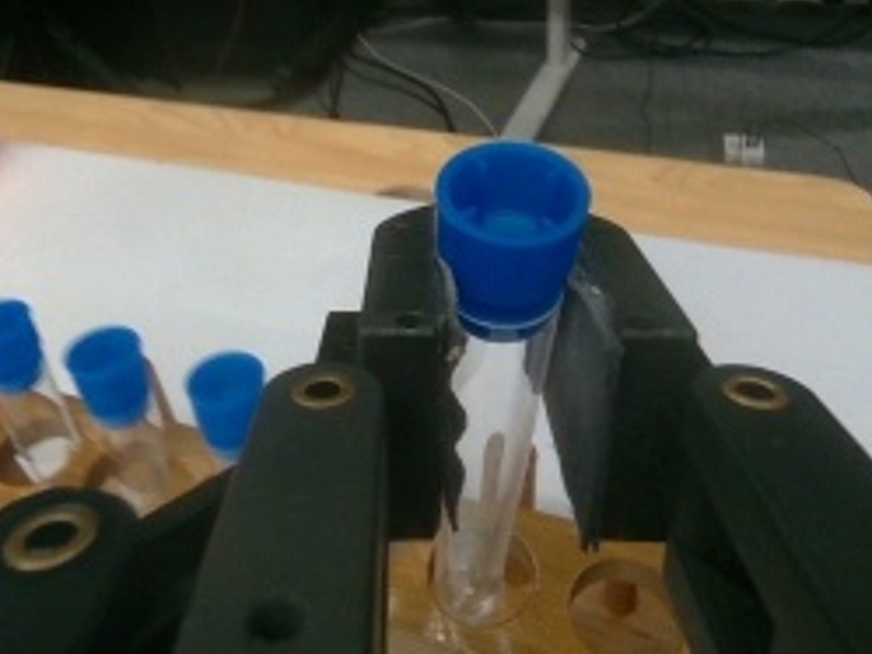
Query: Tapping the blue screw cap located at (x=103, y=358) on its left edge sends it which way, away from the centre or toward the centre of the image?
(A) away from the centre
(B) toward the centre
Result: B
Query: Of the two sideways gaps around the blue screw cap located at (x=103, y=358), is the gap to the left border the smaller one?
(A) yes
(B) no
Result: A
